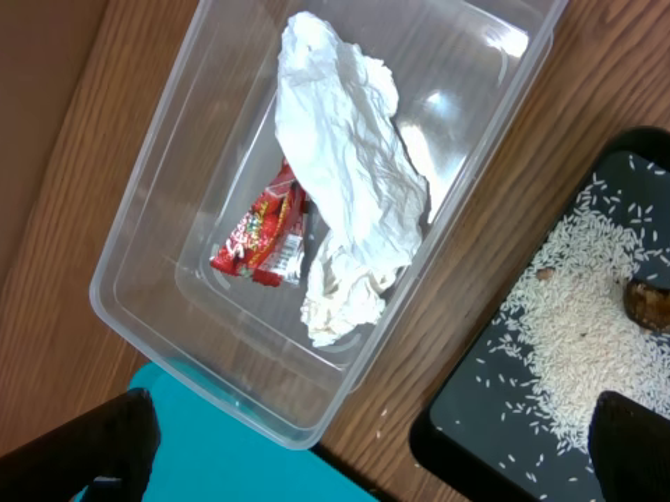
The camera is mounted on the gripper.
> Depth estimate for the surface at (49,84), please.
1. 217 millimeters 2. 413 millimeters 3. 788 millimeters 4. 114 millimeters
2. 413 millimeters
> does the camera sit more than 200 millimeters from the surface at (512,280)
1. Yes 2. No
1. Yes
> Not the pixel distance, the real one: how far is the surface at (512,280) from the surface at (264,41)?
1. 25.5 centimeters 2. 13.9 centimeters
1. 25.5 centimeters
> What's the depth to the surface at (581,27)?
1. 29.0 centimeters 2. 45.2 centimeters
1. 29.0 centimeters
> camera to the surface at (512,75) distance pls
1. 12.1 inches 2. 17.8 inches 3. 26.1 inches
1. 12.1 inches
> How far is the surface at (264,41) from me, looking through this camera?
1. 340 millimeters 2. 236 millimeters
1. 340 millimeters
